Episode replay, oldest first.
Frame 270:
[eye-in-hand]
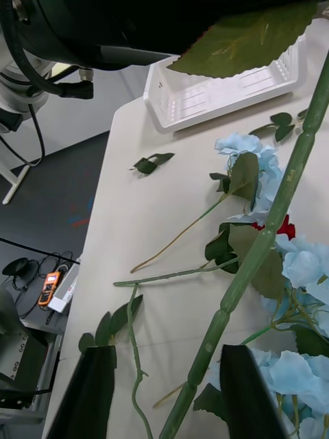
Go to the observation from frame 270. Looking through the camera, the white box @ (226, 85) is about 762 millimeters away.
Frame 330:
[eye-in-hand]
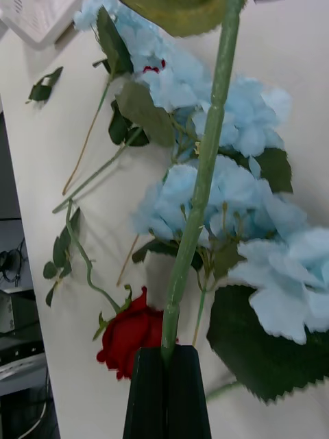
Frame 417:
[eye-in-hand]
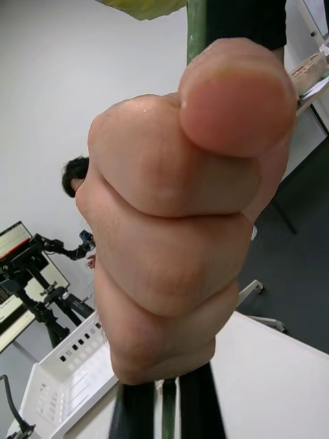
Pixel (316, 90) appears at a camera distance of 1950 millimeters.
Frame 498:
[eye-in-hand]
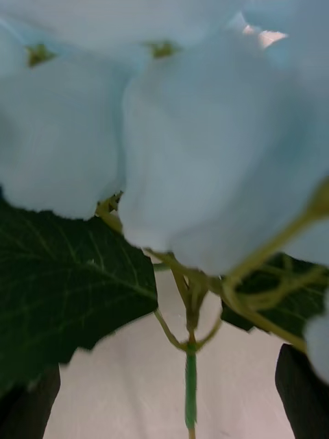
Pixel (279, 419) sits 140 millimeters from the camera.
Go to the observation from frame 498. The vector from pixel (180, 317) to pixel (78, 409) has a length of 76 millimeters.
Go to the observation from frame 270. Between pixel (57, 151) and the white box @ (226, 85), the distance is 2632 millimeters.
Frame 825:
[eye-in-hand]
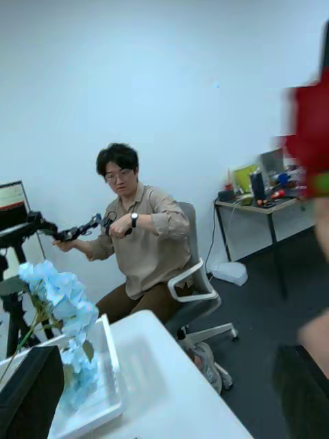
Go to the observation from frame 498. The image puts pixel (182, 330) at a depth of 150 millimeters.
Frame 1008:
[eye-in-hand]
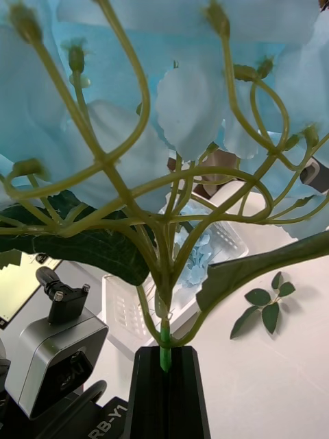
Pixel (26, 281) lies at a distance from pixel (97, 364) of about 1149 millimeters.
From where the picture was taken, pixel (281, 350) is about 404 millimeters away.
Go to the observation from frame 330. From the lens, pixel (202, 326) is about 292 millimeters away.
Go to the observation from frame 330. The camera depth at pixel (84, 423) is 341 millimeters.
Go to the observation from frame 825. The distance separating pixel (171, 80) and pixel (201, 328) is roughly 1955 millimeters.
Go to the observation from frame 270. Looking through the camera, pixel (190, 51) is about 106 millimeters away.
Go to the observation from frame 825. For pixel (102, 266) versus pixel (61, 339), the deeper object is pixel (102, 266).
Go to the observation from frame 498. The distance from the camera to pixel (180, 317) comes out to 151 millimeters.
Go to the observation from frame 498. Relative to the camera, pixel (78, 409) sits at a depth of 146 millimeters.
